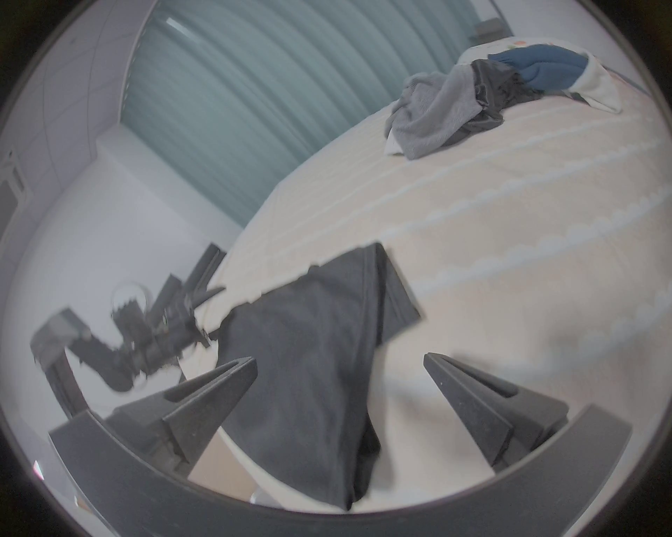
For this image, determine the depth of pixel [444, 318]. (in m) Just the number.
0.116
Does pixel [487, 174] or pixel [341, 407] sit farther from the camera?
pixel [487, 174]
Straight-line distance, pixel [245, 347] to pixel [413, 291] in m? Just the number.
0.237
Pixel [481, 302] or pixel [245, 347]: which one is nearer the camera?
pixel [481, 302]
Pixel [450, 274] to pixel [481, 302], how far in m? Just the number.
0.034
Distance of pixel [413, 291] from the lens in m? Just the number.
0.145
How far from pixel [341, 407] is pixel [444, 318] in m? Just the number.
0.101
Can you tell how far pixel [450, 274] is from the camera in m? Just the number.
0.130
